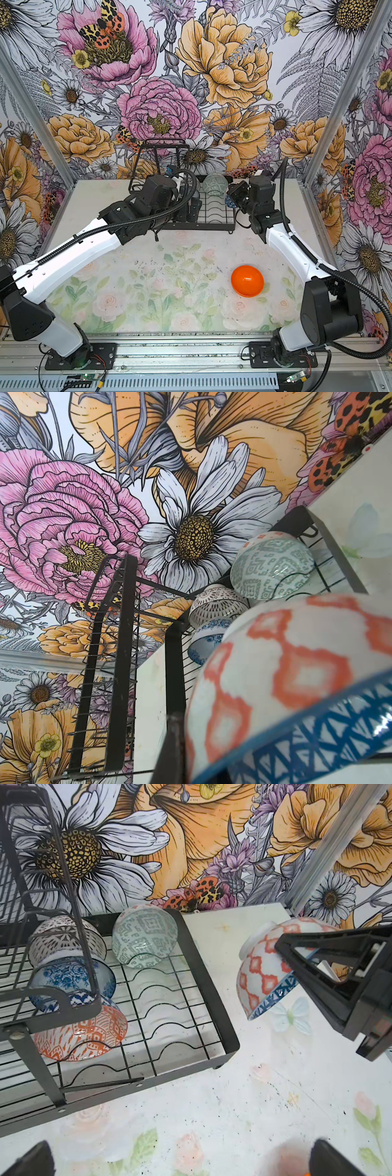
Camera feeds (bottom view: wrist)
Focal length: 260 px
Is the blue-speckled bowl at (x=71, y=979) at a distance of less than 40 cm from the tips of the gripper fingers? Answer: Yes.
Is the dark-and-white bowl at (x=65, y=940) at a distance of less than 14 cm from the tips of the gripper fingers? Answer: No.
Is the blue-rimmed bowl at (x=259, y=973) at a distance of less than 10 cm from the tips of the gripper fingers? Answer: No.
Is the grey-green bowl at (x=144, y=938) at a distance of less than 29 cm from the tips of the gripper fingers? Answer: No.
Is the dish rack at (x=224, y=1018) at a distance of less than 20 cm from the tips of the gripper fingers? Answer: No.
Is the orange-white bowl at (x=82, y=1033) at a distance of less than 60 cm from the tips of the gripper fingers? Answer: Yes.
